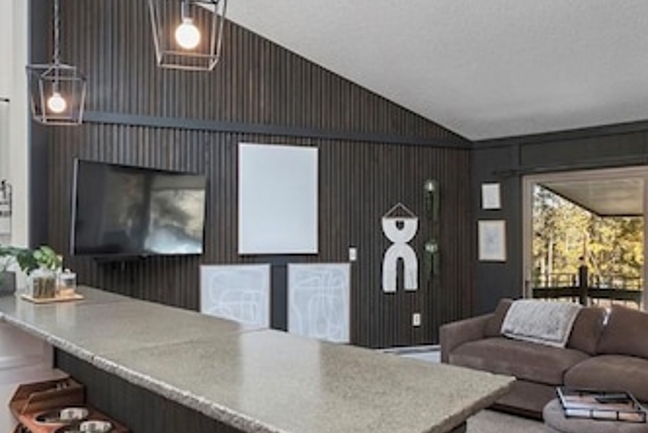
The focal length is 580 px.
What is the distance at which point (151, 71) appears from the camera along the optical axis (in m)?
5.41

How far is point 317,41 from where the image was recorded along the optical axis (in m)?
5.65

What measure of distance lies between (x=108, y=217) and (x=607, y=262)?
469cm

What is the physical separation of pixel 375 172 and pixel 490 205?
4.61ft

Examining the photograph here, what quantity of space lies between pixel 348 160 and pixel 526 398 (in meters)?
3.00

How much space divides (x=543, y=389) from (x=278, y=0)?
393cm

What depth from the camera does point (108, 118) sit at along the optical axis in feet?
17.0

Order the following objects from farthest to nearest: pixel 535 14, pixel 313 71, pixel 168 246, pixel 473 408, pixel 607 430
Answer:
pixel 313 71 → pixel 168 246 → pixel 535 14 → pixel 607 430 → pixel 473 408

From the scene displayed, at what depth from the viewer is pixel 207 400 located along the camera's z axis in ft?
4.94

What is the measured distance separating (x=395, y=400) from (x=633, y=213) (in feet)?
16.1

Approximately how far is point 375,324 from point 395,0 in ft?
10.7

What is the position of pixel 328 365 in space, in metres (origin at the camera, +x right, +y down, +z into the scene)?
(0.02, 0.50, 1.91)

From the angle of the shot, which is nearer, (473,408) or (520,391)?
(473,408)

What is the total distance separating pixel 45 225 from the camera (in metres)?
4.88

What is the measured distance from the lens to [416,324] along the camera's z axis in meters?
6.39

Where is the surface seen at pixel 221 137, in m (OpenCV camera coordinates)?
(-0.97, -0.75, 5.65)

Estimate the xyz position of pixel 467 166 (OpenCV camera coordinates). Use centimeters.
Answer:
(170, -58, 675)

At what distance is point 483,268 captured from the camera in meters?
6.59

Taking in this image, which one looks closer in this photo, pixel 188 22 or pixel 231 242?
pixel 188 22

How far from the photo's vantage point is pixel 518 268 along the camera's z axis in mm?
6239

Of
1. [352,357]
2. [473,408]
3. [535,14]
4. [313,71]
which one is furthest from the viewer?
[313,71]

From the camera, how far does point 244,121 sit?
5.72m

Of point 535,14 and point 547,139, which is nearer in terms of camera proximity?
point 535,14
